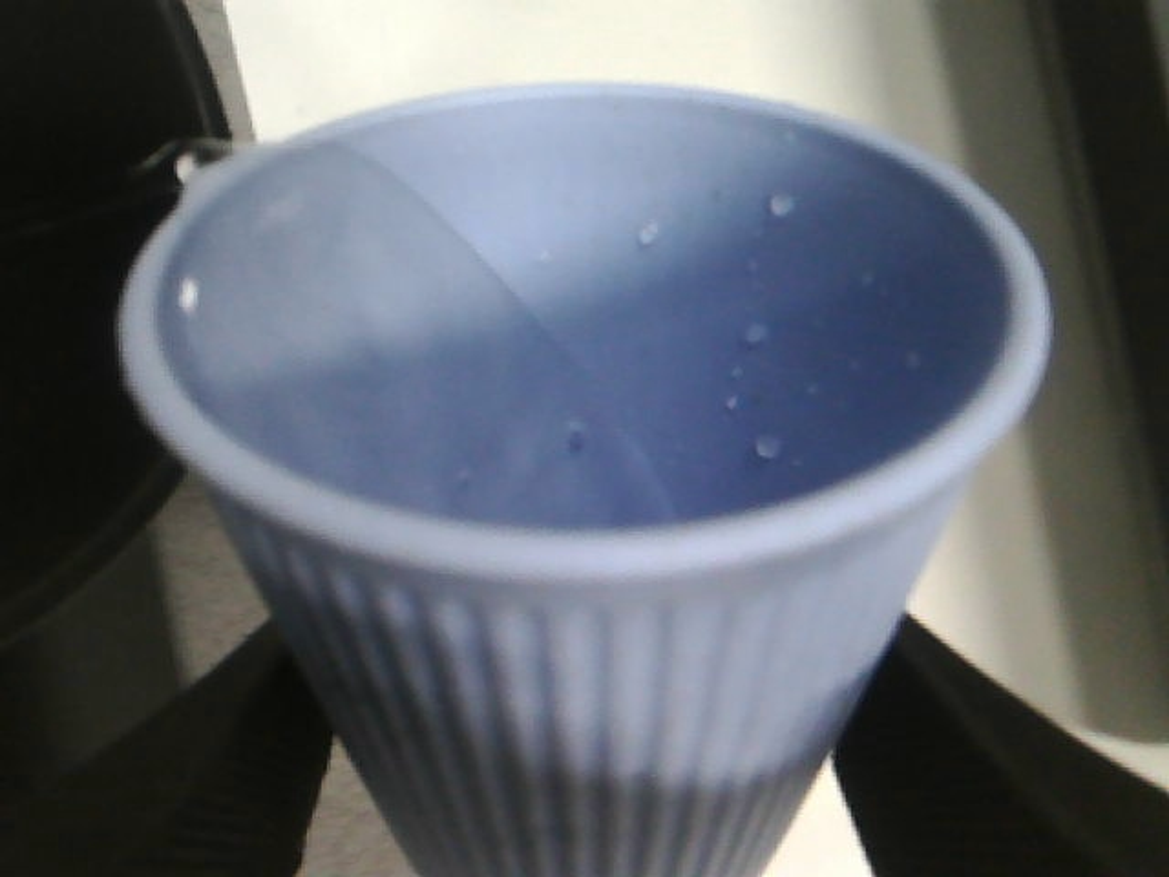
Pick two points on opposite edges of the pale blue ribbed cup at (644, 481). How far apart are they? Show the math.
Physical size: about 5.3 cm
Endpoints: (207, 481), (961, 481)
Apparent size = 961 - 207 = 754 px
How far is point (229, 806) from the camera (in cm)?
8.3
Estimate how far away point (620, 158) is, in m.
0.114
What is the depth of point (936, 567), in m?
0.342
